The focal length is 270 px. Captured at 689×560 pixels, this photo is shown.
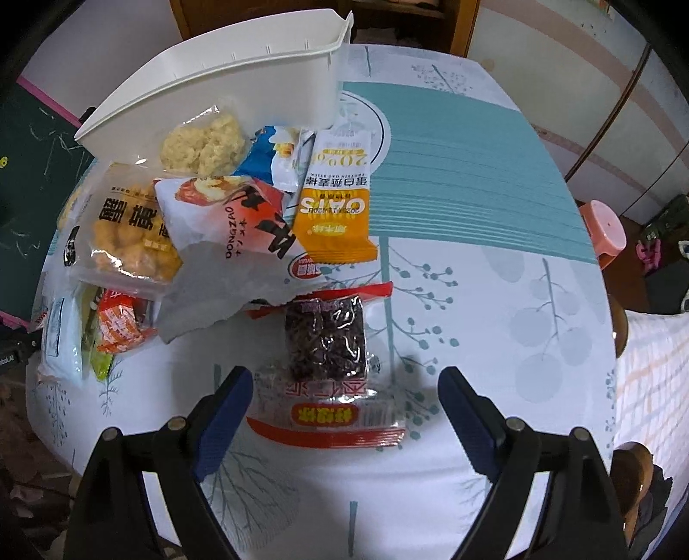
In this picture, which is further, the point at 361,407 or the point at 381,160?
the point at 381,160

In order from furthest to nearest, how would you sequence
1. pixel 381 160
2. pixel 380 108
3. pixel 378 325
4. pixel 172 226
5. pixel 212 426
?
pixel 380 108 → pixel 381 160 → pixel 378 325 → pixel 172 226 → pixel 212 426

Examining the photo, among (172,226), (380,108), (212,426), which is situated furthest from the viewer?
(380,108)

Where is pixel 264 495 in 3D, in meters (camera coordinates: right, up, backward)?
(-0.045, -0.112, -0.112)

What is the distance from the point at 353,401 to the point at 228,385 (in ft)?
0.203

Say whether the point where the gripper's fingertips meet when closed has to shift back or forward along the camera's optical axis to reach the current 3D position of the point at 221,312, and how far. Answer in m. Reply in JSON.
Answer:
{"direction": "back", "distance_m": 0.031}

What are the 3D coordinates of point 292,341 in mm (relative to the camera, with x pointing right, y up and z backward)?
(-26, -22, -126)

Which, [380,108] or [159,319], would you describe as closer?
[159,319]

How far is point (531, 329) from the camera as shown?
140 mm

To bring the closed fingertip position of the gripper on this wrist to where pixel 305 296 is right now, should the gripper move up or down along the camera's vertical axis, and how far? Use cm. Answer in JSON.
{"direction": "up", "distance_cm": 3.6}

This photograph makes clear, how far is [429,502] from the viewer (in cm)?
10.8

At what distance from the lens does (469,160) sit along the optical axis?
0.612ft

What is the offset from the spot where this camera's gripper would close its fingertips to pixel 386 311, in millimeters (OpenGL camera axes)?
(22, 28, -17)

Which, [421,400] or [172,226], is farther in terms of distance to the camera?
[421,400]

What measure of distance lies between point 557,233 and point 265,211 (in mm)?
221

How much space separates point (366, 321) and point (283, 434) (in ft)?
0.249

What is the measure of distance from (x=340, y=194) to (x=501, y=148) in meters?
0.183

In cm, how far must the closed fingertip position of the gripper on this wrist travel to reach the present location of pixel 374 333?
2.6

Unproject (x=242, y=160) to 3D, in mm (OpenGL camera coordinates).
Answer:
(-80, 106, -175)

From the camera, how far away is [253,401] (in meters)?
0.125

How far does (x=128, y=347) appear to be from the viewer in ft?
0.423

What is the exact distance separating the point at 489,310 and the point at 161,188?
20.4cm

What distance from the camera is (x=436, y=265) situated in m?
0.155

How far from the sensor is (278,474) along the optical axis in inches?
4.61

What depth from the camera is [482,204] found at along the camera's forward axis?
17.1 centimetres

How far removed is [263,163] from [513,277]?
18.6 cm

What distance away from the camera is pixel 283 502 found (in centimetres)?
11.1
